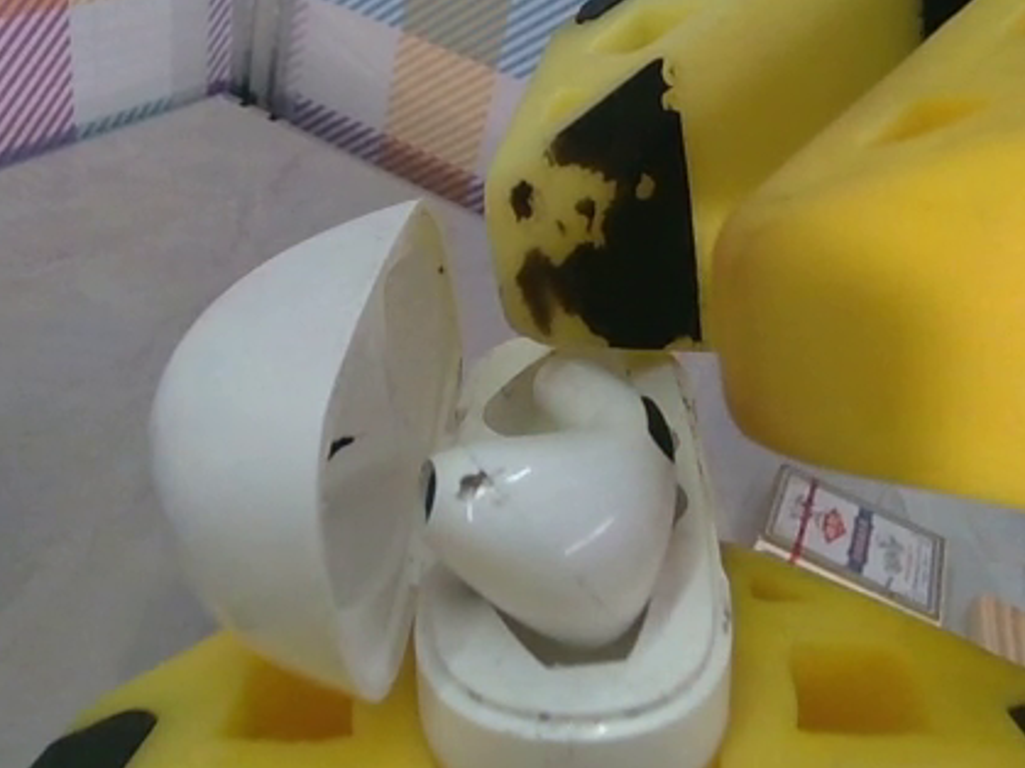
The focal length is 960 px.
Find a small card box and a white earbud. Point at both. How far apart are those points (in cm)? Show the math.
Small card box: at (832, 534), depth ≈ 46.0 cm
White earbud: at (549, 522), depth ≈ 5.4 cm
Difference across the image ≈ 17.8 cm
Depth difference = 46.0 - 5.4 = 40.6 cm
Total distance = √(difference across the image² + depth difference²) = √(17.8² + 40.6²) = 44.3 cm
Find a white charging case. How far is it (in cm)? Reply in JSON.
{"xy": [309, 392], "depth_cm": 5.6}
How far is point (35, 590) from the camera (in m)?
0.357
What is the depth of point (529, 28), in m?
0.694
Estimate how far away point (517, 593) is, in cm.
5.5
